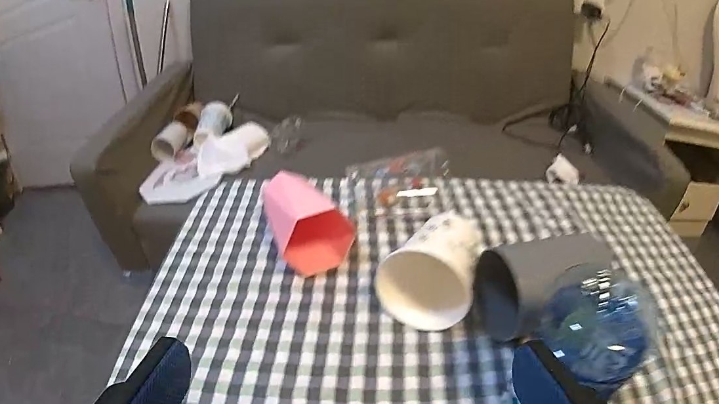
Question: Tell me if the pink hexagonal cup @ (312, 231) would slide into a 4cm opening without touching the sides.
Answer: No

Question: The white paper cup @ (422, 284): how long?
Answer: ~9.5cm

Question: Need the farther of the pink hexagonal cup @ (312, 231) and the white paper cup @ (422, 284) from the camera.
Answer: The pink hexagonal cup

